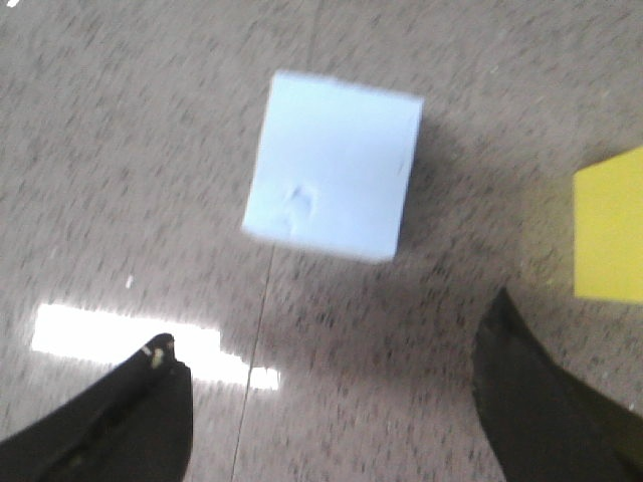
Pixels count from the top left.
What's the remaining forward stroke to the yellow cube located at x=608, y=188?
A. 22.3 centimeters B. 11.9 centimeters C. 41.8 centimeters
B
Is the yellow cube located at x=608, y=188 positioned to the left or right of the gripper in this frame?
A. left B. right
B
